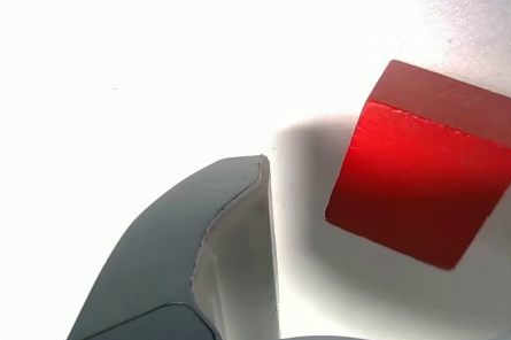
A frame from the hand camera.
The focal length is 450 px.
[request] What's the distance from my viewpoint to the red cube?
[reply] 114mm
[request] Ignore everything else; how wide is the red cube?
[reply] 39mm
